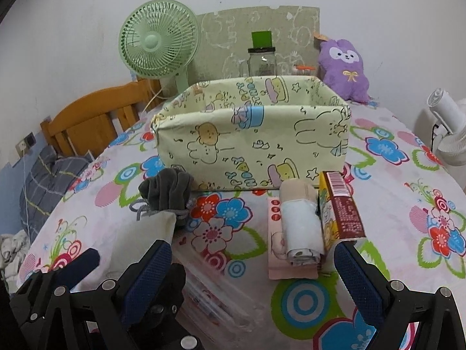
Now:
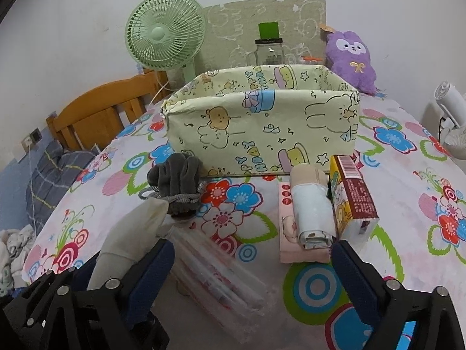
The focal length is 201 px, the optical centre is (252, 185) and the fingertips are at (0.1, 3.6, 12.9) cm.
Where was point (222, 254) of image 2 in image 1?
[211, 270]
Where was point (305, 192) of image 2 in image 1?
[294, 209]
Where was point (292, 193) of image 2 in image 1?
[281, 209]
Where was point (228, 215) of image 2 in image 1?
[217, 230]
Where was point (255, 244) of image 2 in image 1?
[244, 260]
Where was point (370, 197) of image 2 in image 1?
[358, 215]
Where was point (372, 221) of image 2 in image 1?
[360, 240]
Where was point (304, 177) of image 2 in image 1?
[293, 193]
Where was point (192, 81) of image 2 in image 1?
[183, 93]
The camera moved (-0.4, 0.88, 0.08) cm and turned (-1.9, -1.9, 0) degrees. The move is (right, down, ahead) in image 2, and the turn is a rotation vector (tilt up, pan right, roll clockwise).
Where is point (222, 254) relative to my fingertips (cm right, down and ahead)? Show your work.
Same point in image 1: (211, 270)
Lens distortion: small
Corrected for the turn = (211, 270) rotated by (1.9, 1.9, 0) degrees = (218, 262)
Parallax in y = 262 − 254 = 8 px, too small to triangulate
Depth ≈ 15.9 cm
Right of the camera ≈ -2.5 cm
Down from the camera ≈ 5.7 cm
From the fingertips = (right, down, depth) − fingertips = (-2.5, 5.7, 15.9) − (0.1, 3.6, 12.9) = (-2.6, 2.1, 3.0) cm
Between the fingers? no
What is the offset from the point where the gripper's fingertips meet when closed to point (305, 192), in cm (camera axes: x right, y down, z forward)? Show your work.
Same point in image 1: (294, 209)
Lens distortion: small
Corrected for the turn = (294, 209) rotated by (1.9, 1.9, 0) degrees = (301, 202)
Parallax in y = 202 − 192 = 10 px
Pixels from centre = 202 − 185 = 17 px
Depth = (focal length × move down − pixels from centre × move ahead) / parallax = (201 × 0.88 − 17 × 0.08) / 10 = (176.88 − 1.36) / 10 = 175.52 / 10 = 17.6 cm
Right of the camera ≈ 4.8 cm
Down from the camera ≈ 0.6 cm
From the fingertips = (right, down, depth) − fingertips = (4.8, 0.6, 17.6) − (0.1, 3.6, 12.9) = (4.7, -3.0, 4.7) cm
Between the fingers? no
